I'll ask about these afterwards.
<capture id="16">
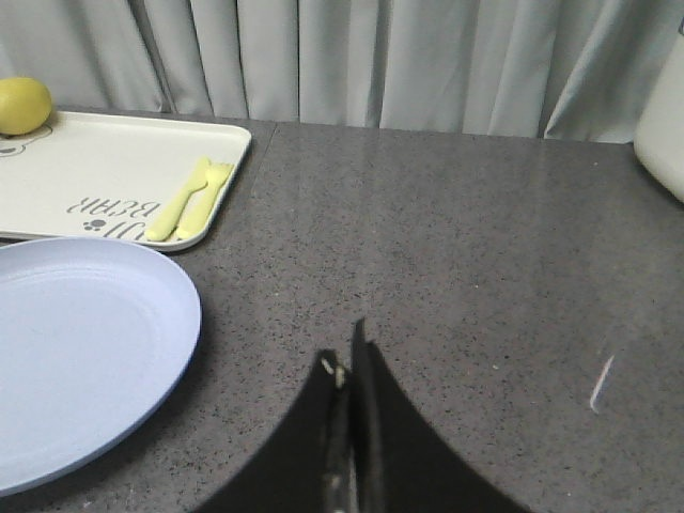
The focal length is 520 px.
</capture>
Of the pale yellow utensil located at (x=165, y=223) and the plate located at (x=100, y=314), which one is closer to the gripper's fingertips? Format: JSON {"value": "plate"}
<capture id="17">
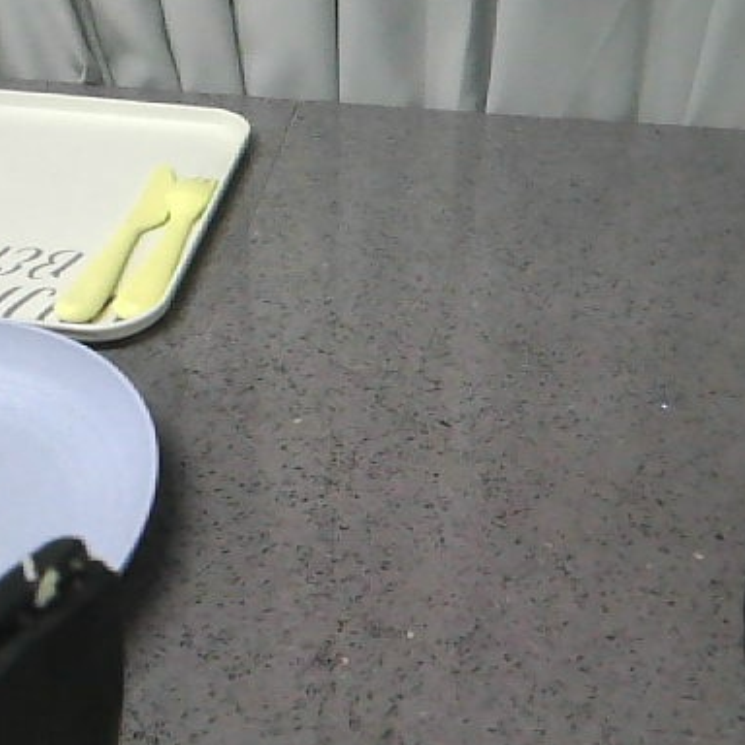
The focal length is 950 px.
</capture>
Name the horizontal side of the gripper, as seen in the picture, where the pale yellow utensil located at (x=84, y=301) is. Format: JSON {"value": "left"}
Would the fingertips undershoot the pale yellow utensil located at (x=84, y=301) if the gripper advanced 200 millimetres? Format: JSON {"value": true}
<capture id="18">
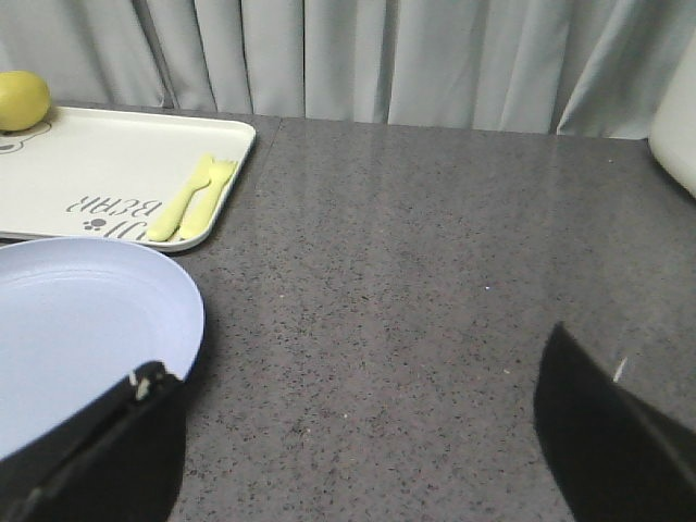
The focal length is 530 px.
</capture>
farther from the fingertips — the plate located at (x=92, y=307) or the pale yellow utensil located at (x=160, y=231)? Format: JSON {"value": "pale yellow utensil"}
